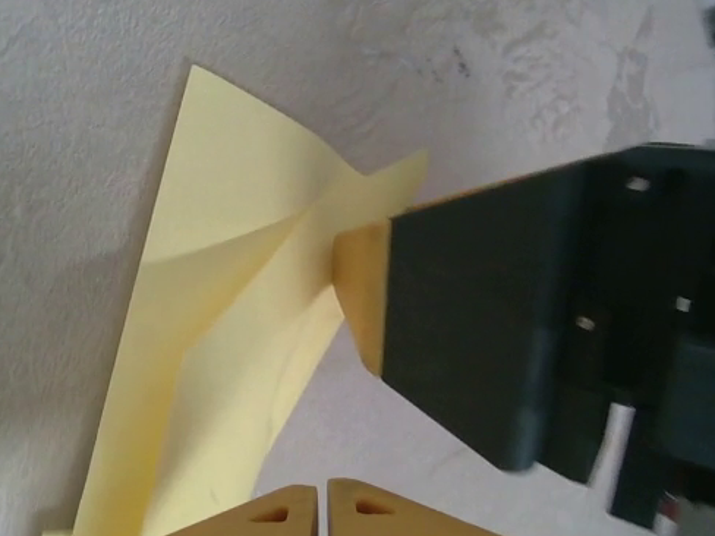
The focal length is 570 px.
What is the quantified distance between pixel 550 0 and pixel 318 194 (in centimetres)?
16.5

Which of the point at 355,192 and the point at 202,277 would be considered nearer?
the point at 202,277

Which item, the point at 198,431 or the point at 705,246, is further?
the point at 198,431

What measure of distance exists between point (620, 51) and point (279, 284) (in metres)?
0.26

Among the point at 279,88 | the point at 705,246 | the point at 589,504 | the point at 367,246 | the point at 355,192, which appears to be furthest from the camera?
the point at 589,504

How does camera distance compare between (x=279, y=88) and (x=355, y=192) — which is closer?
(x=279, y=88)

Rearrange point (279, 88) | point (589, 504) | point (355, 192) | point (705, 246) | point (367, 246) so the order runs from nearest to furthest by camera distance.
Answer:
point (705, 246)
point (367, 246)
point (279, 88)
point (355, 192)
point (589, 504)

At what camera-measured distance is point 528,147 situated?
244 mm

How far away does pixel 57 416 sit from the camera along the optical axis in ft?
0.34

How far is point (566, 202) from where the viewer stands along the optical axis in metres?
0.10

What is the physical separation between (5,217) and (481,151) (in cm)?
16.5

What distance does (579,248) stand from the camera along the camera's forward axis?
0.10 m

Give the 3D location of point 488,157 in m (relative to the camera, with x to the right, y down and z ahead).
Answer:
(0.049, -0.041, 0.221)

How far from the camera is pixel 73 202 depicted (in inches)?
4.23

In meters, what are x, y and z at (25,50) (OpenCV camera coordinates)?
(-0.060, -0.040, 0.101)

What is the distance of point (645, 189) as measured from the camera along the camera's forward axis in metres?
0.10

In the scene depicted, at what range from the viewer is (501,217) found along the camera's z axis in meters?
0.10

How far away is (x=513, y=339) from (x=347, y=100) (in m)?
0.09

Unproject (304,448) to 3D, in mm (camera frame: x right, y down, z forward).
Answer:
(-15, 50, 154)

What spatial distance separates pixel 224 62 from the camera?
5.23 inches

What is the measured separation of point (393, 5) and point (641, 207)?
0.364ft

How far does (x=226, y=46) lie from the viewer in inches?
5.23

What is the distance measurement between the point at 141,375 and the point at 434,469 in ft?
0.40
